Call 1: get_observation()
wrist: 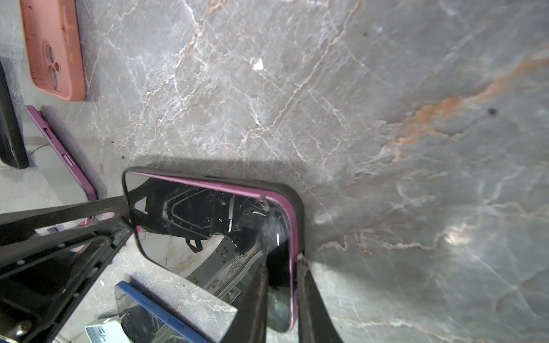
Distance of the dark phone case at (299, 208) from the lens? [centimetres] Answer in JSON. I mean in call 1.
{"estimate_cm": 9.7}
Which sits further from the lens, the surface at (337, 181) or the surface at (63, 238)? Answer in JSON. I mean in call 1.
{"estimate": "surface at (63, 238)"}
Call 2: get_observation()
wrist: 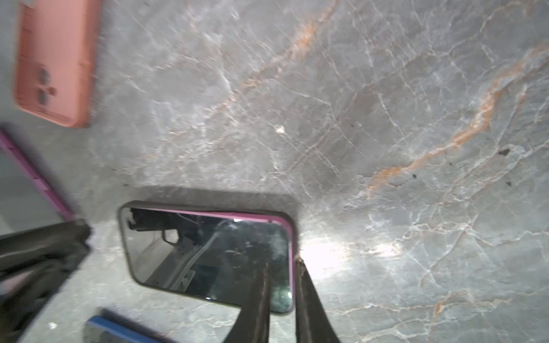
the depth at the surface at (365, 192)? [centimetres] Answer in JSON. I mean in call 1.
{"estimate_cm": 8.4}
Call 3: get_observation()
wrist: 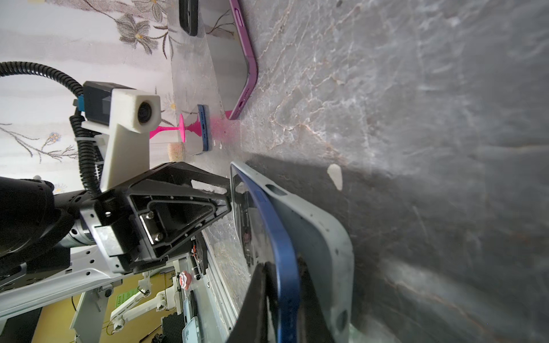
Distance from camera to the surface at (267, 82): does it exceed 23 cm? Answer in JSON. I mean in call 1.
{"estimate": false}
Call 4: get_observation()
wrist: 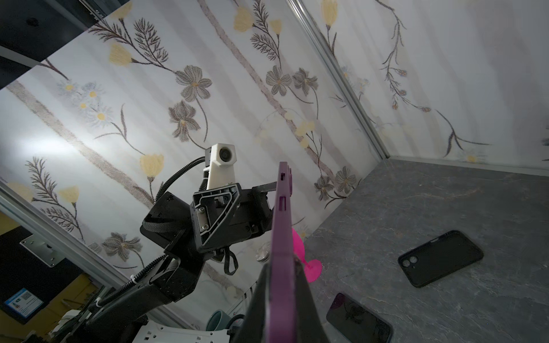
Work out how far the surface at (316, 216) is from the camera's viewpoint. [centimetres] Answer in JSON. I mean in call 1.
{"estimate_cm": 9.7}
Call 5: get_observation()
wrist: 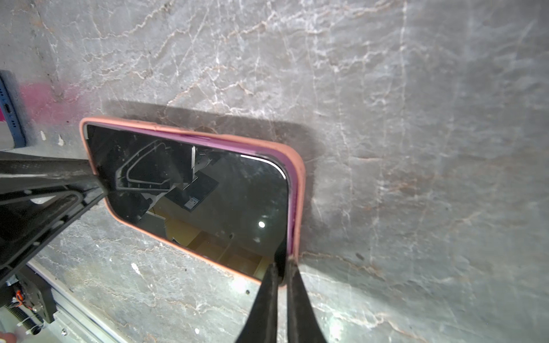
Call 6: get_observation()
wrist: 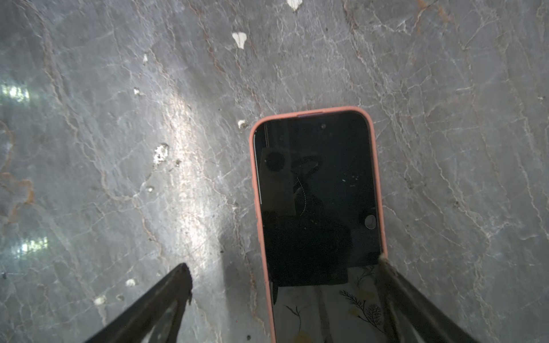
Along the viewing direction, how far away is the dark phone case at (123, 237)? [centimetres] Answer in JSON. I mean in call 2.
{"estimate_cm": 18.4}
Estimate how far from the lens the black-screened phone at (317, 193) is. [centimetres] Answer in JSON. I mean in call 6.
{"estimate_cm": 11.9}
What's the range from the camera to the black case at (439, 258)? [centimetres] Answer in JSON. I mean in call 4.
{"estimate_cm": 43.3}
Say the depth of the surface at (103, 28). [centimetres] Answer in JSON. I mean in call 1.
{"estimate_cm": 14.4}
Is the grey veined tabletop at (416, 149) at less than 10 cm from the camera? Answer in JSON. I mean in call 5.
{"estimate": true}
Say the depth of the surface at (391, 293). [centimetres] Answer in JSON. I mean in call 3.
{"estimate_cm": 7.9}
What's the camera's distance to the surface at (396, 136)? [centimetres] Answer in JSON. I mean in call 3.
{"estimate_cm": 7.1}
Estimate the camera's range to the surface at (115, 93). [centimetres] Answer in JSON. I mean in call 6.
{"estimate_cm": 11.8}
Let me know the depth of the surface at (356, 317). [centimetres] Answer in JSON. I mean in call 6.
{"estimate_cm": 12.5}
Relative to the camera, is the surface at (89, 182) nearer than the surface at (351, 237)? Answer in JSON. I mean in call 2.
{"estimate": false}
